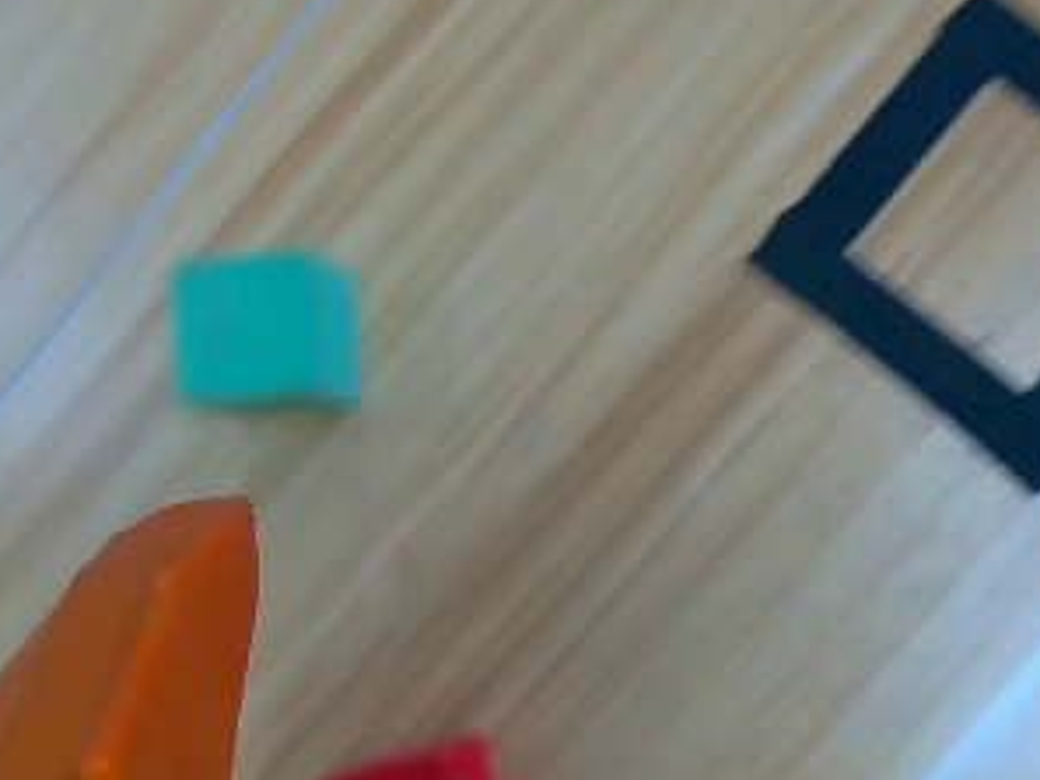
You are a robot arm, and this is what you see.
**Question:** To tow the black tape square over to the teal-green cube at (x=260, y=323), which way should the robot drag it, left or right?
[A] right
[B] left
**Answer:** B

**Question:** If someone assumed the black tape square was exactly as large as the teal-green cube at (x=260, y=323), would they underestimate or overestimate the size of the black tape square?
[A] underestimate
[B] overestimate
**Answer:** A

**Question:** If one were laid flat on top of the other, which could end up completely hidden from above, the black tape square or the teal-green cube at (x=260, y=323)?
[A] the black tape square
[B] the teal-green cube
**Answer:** B

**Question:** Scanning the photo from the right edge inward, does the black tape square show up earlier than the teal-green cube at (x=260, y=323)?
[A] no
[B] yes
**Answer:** B

